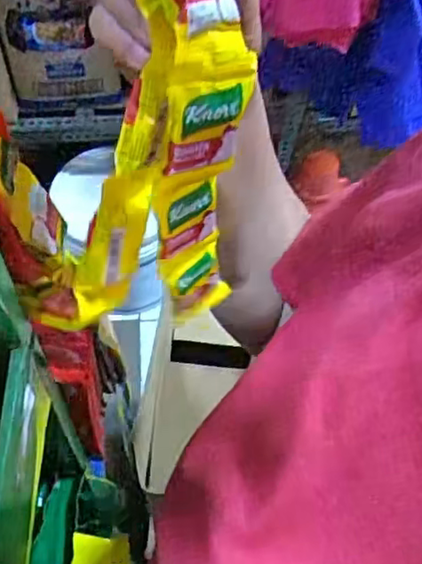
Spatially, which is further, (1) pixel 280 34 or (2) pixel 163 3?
(1) pixel 280 34

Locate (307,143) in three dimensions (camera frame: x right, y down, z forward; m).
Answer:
(0.188, -0.271, 1.266)

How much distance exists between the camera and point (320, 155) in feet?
4.309

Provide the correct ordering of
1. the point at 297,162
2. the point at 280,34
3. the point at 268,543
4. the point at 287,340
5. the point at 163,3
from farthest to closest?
1. the point at 297,162
2. the point at 280,34
3. the point at 287,340
4. the point at 268,543
5. the point at 163,3

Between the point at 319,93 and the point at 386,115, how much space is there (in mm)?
115

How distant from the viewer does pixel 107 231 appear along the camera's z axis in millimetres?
269

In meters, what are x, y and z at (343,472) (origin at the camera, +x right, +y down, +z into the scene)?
(0.051, 0.074, 0.252)

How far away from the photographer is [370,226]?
0.975 feet

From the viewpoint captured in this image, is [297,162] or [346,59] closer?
[346,59]

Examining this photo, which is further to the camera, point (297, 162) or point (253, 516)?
point (297, 162)

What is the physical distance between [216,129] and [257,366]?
0.125 metres

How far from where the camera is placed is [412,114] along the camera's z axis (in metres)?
1.057

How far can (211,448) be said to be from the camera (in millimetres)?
315

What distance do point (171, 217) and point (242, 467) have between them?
11.8cm

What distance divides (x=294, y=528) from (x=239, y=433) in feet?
0.186

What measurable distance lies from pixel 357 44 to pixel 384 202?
756mm

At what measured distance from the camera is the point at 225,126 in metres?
0.248

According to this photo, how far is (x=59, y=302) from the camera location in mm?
291

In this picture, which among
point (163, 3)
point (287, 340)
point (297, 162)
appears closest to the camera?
point (163, 3)

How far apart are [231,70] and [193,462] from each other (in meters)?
0.192

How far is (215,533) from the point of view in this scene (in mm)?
281

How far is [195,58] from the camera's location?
0.738ft

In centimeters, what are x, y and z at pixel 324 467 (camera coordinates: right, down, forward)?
(4.5, 7.4, 25.8)
